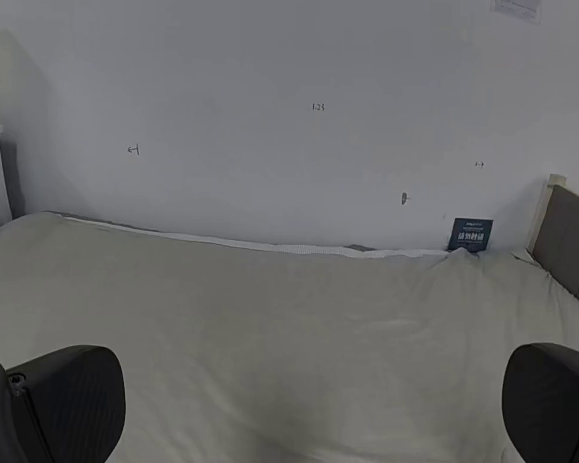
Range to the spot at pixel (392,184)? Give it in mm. 1128 mm
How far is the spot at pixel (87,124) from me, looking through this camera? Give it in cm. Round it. 107 cm
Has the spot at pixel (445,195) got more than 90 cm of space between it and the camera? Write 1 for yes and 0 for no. 1
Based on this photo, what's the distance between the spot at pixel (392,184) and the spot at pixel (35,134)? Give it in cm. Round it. 142 cm
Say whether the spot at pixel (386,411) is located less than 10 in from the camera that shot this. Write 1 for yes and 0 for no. 0
